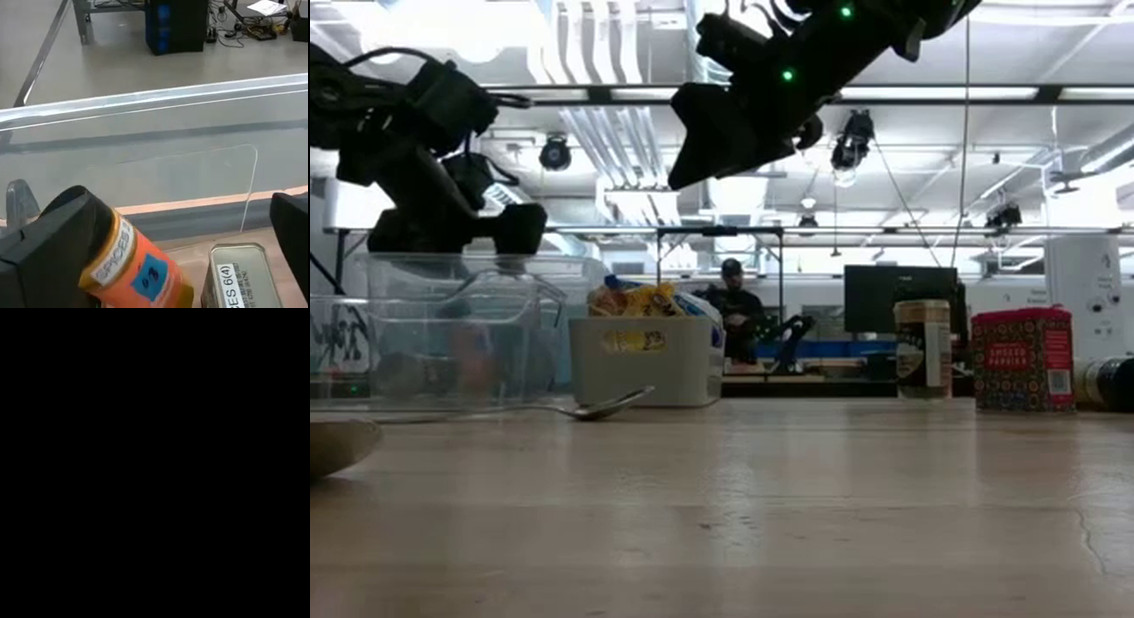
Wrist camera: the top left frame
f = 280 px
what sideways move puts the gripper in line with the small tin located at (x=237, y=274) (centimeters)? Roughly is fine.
right 3 centimeters
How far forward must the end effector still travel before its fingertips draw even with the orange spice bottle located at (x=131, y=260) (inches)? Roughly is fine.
about 1 inch
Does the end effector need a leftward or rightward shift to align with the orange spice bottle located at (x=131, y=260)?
left
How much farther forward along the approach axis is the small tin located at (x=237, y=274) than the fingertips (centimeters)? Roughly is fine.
about 2 centimeters
